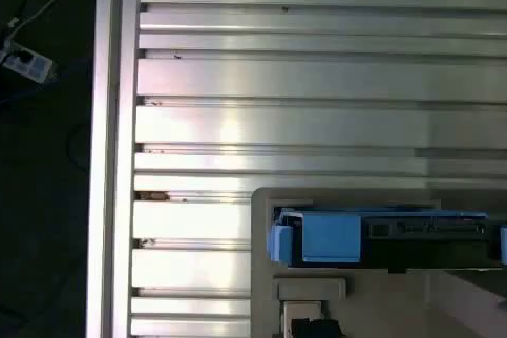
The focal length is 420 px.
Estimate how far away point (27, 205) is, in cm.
115.9
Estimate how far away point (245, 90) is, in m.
0.352
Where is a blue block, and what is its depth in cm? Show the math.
Pixel: (331, 234)
Opposite edges: (302, 237), (360, 238)
Span in the image = sqrt((360 - 302)^2 + (238 - 237)^2) = 58 px
Physical span: about 2.6 cm
Distance from the camera = focal length * physical span / span in the image = 420 * 2.6 / 58 = 18.8 cm
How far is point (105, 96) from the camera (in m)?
0.347
